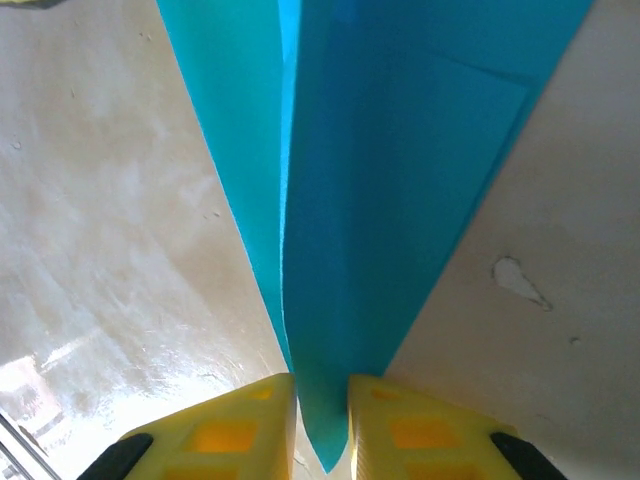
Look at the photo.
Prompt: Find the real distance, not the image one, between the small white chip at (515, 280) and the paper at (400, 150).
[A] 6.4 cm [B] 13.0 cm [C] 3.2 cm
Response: C

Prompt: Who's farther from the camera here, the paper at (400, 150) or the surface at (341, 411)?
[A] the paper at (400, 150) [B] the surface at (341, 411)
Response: B

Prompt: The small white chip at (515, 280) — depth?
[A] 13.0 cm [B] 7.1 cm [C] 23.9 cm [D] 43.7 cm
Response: B

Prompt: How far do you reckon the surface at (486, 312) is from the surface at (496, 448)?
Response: 2.4 cm

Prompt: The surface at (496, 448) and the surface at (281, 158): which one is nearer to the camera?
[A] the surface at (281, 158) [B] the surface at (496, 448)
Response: B

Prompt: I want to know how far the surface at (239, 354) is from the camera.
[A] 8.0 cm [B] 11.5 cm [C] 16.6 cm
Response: B

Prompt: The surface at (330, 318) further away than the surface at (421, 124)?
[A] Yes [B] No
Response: A

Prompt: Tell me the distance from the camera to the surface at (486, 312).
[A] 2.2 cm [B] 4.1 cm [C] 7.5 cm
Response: C

